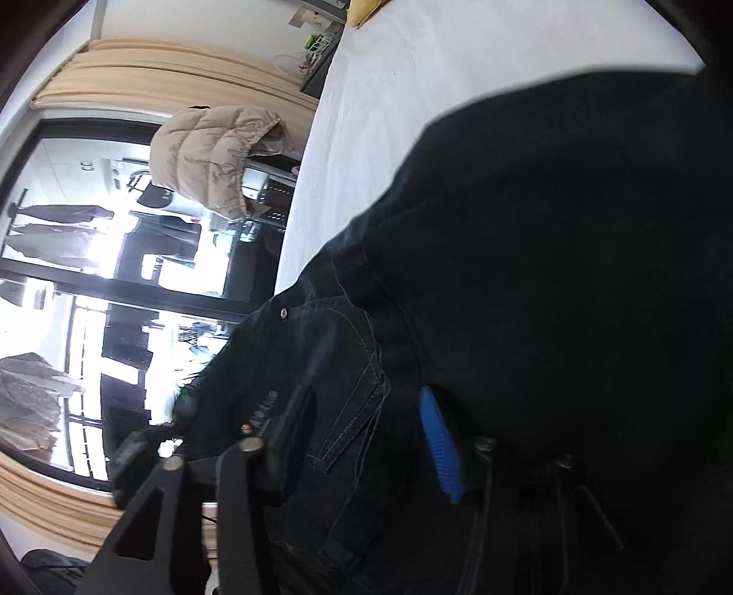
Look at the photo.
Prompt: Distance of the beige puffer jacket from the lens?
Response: Its depth is about 34.7in.

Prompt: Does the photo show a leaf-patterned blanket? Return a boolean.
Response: False

